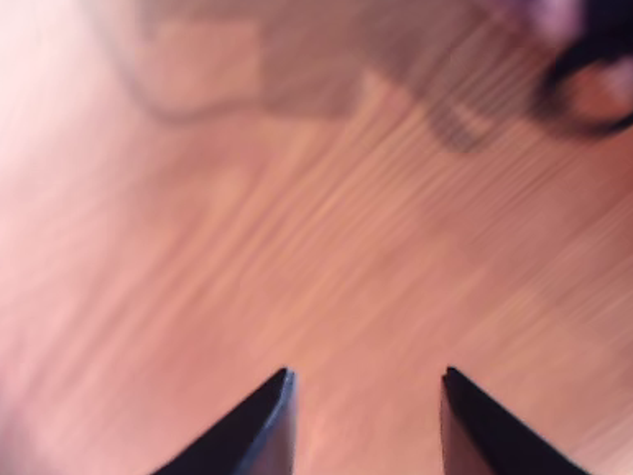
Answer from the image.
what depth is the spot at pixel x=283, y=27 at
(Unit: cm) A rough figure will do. Roughly 27 cm.
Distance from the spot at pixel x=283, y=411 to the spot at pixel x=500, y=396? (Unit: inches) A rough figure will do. ~7 in
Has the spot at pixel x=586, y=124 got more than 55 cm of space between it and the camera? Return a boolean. false
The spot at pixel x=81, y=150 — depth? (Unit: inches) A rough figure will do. Its depth is about 11 in.
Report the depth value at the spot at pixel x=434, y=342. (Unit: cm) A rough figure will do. I'd estimate 28 cm.
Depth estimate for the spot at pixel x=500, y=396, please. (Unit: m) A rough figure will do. About 0.28 m from the camera.
